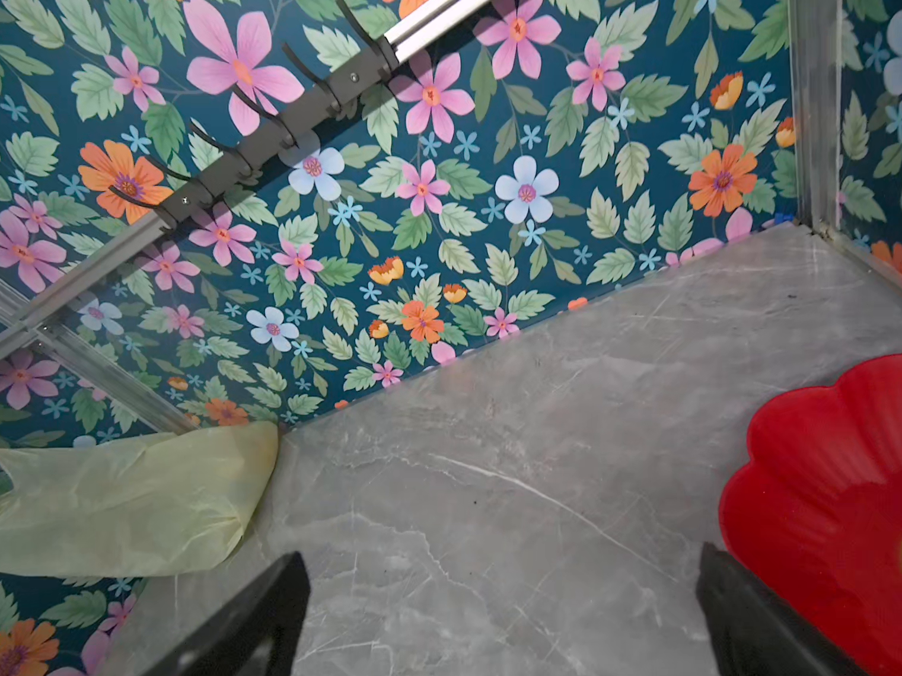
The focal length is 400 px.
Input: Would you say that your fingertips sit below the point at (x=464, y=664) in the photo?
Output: No.
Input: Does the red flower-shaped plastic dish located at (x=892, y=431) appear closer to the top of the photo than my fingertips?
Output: Yes.
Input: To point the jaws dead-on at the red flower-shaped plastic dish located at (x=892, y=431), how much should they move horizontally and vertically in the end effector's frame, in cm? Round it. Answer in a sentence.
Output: The sideways and vertical offset from the gripper's axis to the red flower-shaped plastic dish located at (x=892, y=431) is 29 cm right and 9 cm down.
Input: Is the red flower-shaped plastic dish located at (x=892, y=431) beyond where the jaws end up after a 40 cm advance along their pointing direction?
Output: no
